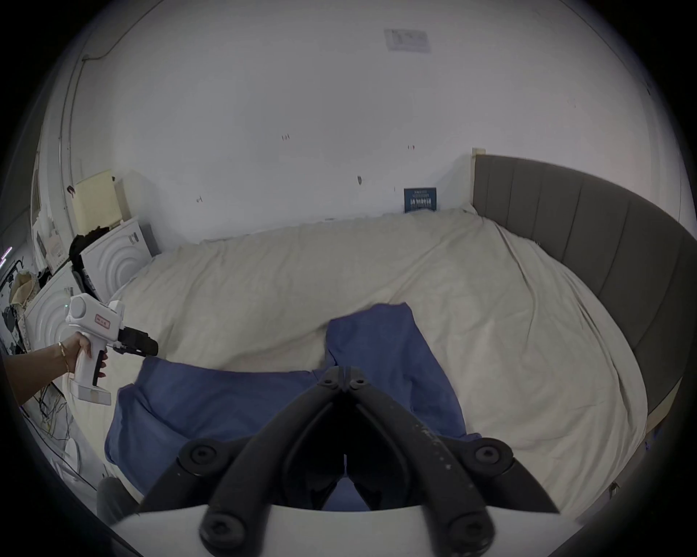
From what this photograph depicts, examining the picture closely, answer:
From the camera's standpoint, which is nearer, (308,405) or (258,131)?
(308,405)

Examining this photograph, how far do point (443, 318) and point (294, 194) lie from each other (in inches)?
37.15

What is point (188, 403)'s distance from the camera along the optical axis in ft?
0.77

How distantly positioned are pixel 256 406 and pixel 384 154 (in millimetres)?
1060

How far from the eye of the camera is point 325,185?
0.97 metres

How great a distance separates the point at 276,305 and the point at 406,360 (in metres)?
0.30

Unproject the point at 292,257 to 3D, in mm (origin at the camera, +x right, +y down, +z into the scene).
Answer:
(-180, -70, 646)

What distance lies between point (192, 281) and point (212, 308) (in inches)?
9.88

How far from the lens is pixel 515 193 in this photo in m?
0.53

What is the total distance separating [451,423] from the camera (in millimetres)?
195

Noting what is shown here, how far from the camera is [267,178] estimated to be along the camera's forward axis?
3.098ft

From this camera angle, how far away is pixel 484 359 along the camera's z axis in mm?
260

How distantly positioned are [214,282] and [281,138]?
76.4 centimetres

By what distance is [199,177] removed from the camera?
91.6 cm

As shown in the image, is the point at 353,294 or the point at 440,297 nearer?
the point at 440,297

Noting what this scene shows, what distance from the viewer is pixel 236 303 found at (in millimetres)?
463

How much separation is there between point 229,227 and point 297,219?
1.475 ft

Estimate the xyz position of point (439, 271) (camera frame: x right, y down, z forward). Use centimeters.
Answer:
(21.9, -1.8, 46.5)

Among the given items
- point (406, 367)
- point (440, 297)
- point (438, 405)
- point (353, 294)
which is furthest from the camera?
point (353, 294)

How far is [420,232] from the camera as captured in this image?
2.265ft

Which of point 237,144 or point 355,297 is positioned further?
point 237,144

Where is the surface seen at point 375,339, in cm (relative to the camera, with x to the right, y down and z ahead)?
(4.2, 9.5, 31.4)

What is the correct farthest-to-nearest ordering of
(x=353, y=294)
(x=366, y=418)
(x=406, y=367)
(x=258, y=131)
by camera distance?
(x=258, y=131) > (x=353, y=294) > (x=406, y=367) > (x=366, y=418)
